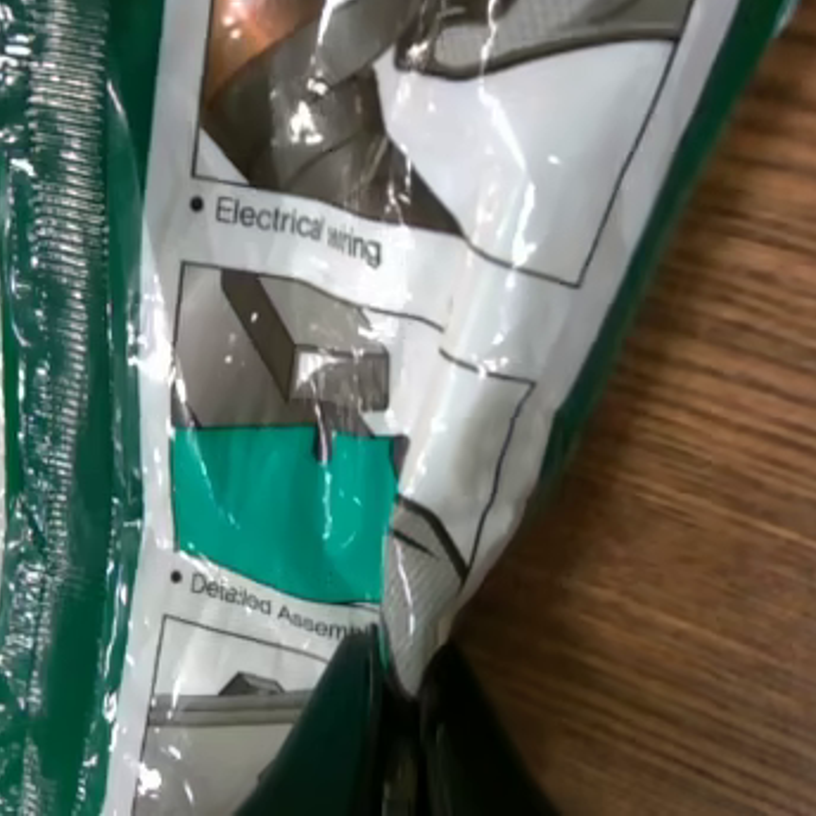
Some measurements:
left/right distance from the fingertips to the package seen at column 36, row 553 Measured sideways from the fingers, the position of the package seen at column 36, row 553 is 56 mm left.
How far should the end effector advance along its axis to be level with the package seen at column 36, row 553? The gripper's remaining advance to be level with the package seen at column 36, row 553 is 24 mm.
